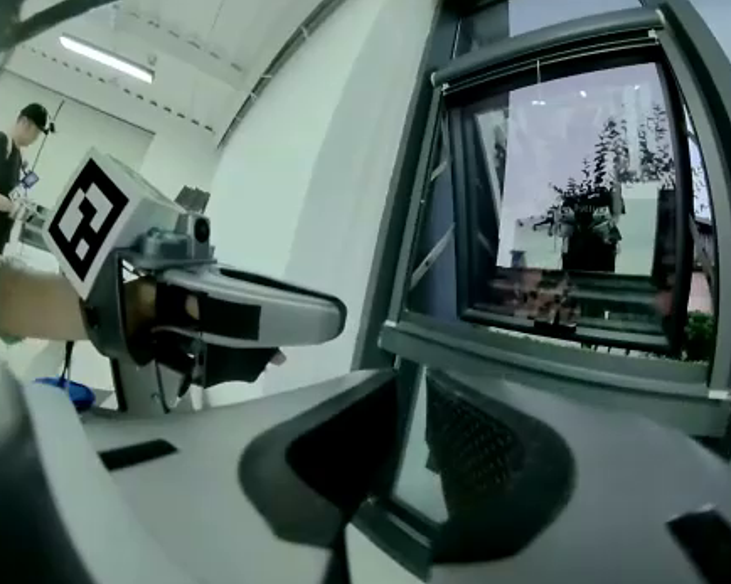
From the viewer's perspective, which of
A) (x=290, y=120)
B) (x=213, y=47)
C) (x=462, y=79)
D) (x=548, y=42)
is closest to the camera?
(x=548, y=42)

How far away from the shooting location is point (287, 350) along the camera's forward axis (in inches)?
22.46

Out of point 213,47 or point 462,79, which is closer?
point 462,79

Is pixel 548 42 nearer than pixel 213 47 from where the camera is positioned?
Yes

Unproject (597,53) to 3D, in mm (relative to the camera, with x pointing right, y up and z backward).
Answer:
(537, 553, -281)

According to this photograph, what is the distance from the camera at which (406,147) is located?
0.654m

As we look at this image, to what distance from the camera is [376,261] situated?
673 millimetres

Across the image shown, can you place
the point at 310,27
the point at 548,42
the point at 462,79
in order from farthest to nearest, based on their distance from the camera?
the point at 310,27 → the point at 462,79 → the point at 548,42

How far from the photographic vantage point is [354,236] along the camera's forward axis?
0.636m

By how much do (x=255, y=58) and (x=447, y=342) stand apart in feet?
8.633

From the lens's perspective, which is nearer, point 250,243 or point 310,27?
point 250,243

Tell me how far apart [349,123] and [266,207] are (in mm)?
336

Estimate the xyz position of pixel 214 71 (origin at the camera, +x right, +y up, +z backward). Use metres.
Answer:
(-1.534, 1.970, -1.732)

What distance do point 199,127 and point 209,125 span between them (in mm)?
249

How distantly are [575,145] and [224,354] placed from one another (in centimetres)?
66.3

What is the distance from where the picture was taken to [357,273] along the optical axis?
2.177ft

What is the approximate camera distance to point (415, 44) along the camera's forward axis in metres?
0.629

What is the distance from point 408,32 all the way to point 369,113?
0.428m

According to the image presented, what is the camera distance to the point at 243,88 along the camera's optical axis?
193.9 centimetres

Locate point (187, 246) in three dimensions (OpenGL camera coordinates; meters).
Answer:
(-0.120, 0.026, -0.157)

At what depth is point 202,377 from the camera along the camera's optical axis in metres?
0.159

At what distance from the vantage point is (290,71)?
115.0 cm

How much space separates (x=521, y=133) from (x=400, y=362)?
69.7 cm
